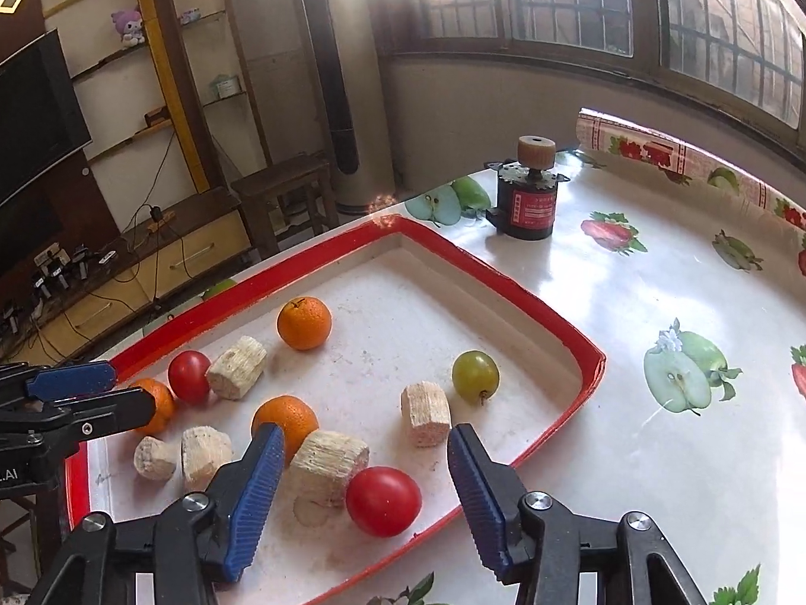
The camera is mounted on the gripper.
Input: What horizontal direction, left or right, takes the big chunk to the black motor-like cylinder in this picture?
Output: right
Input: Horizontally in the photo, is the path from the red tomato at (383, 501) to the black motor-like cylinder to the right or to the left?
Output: right
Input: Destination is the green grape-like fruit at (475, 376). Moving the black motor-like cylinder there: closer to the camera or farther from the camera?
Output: closer
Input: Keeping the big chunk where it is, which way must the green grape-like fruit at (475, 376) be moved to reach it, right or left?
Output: left
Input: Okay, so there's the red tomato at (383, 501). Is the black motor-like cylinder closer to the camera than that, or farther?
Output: farther
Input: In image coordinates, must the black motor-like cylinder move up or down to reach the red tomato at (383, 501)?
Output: down
